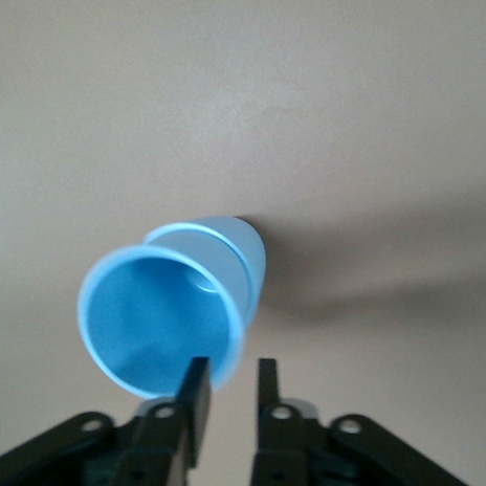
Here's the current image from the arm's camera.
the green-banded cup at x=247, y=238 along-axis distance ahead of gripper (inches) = Can't see any green-banded cup
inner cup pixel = x=155, y=318
